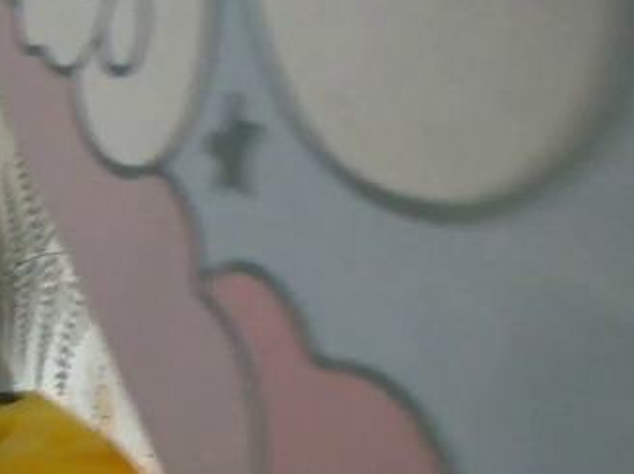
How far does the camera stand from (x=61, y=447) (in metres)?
0.120

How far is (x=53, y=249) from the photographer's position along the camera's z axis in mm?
272

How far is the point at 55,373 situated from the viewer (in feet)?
0.884

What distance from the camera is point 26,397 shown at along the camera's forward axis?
0.462 feet

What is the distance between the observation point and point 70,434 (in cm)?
12.5
